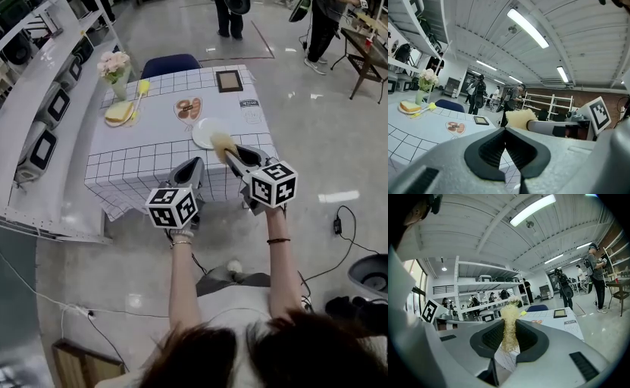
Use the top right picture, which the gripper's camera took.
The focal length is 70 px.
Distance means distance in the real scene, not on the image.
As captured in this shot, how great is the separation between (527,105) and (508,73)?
2.476m

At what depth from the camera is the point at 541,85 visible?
4.635 meters

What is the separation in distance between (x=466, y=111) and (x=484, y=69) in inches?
121.26

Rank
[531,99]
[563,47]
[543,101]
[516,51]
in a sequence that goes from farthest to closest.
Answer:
[531,99] > [543,101] > [516,51] > [563,47]

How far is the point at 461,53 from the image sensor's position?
3216mm

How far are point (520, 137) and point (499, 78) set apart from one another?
16.448 ft

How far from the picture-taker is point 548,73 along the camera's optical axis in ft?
10.995

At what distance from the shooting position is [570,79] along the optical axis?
2.895m

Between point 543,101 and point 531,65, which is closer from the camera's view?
point 531,65

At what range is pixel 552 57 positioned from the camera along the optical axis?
2179mm

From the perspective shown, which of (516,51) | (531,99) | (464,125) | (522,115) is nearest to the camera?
(522,115)

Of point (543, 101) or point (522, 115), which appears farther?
point (543, 101)

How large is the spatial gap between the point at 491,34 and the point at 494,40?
11.58 inches

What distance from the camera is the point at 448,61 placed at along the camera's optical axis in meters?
3.298

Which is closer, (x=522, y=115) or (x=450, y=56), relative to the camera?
(x=522, y=115)

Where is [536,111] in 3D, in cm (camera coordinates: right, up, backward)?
(163.0, -84.5, -407.7)

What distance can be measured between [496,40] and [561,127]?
2.937 metres

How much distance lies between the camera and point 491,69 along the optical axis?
4348mm

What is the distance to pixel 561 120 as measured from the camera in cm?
280.9

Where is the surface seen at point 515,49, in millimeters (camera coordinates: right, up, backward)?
(278, 1802, -2374)

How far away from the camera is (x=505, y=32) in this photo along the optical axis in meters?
1.676

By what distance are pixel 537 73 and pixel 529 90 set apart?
1.538m

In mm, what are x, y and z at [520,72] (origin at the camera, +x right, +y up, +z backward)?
(679, 1477, -4133)
